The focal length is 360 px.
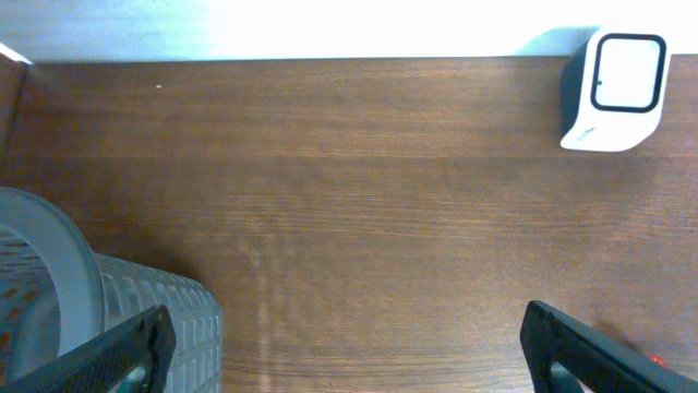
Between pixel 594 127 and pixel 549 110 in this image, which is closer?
pixel 594 127

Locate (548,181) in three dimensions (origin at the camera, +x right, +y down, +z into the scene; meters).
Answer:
(0.254, -0.021, 0.452)

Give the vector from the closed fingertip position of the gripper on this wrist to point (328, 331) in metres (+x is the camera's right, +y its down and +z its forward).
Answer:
(-0.024, 0.125, 0.326)

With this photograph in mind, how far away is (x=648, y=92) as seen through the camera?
395 millimetres

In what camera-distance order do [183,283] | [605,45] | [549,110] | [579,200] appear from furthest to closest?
[549,110] → [579,200] → [605,45] → [183,283]

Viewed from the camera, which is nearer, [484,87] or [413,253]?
[413,253]

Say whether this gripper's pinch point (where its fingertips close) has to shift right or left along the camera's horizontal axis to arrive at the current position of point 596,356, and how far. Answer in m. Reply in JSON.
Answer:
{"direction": "right", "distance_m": 0.049}

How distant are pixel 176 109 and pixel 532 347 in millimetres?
534

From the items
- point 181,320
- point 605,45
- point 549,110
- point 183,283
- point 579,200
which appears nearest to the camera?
point 181,320

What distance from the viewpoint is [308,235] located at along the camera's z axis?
45.1 cm

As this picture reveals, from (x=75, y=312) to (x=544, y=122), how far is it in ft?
1.707

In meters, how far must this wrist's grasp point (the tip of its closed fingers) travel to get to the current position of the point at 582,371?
0.054

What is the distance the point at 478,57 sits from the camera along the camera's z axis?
500mm

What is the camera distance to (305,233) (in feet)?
1.482

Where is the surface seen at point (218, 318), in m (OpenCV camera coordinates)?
(-0.155, 0.142, 0.417)

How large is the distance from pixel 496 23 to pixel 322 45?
0.750ft

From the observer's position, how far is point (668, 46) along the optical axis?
39.3 cm

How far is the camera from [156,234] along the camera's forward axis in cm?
46.1

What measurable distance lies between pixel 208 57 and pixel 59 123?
0.773ft

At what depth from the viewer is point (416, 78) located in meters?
0.497

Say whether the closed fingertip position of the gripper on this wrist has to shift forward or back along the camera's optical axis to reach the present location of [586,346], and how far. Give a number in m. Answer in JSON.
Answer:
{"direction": "back", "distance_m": 0.024}

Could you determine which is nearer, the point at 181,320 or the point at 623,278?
the point at 181,320

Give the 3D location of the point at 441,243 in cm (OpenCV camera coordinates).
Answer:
(11.3, 5.7, 44.0)

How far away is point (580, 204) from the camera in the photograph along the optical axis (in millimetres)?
443

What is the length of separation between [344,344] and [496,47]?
0.437m

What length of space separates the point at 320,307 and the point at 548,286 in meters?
0.275

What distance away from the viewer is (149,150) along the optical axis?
0.490m
